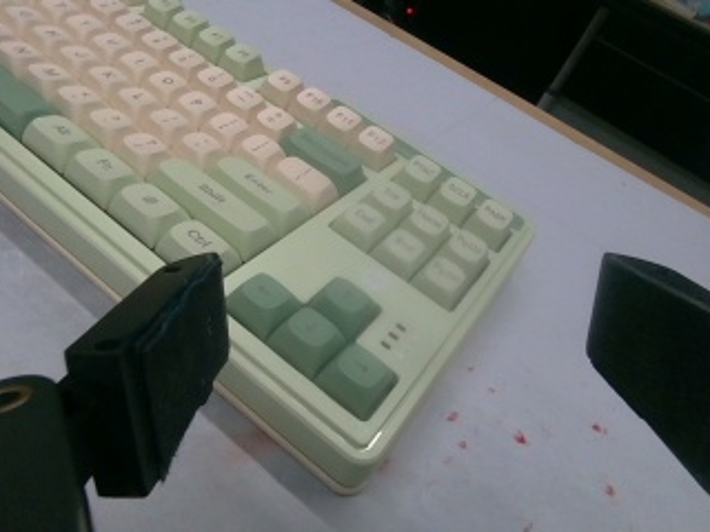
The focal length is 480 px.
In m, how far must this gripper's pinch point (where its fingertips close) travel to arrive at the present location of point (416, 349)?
0.05

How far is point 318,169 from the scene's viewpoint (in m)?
0.20

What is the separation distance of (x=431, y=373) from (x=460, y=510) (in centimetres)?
4.4

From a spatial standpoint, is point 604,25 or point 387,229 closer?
point 387,229

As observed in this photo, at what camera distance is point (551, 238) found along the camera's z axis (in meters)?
0.29

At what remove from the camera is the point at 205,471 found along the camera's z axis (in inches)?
5.40

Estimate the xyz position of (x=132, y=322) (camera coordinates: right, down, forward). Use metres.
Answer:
(-0.032, 0.008, 0.071)

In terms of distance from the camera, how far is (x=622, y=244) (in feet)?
1.02

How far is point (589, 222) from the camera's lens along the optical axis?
31.9cm

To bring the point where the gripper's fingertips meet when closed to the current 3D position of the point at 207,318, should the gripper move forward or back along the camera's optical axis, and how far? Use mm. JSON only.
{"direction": "back", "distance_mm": 23}

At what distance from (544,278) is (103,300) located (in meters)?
0.21

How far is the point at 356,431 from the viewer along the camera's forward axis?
134 mm

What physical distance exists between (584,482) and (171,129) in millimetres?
208

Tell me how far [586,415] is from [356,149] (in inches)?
6.01

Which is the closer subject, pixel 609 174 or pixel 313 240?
pixel 313 240

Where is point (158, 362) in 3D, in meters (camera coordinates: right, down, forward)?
(-0.028, 0.014, 0.070)

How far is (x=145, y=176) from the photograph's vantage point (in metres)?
0.18

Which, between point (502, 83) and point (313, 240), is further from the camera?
point (502, 83)

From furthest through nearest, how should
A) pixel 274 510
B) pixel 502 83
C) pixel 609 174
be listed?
pixel 502 83 > pixel 609 174 > pixel 274 510

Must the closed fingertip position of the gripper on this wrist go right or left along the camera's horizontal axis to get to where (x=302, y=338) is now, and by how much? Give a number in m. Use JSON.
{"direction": "left", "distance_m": 0.028}

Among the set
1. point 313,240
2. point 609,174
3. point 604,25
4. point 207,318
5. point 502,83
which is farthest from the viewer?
point 502,83

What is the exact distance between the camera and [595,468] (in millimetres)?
180

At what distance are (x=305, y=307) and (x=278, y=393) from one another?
0.105ft

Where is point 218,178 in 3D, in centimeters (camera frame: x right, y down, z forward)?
(-5.2, -3.4, 18.6)

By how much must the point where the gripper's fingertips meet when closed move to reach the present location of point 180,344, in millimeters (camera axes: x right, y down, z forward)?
(-40, 6, -34)

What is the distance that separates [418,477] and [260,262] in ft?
0.29

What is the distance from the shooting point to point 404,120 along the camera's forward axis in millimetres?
338
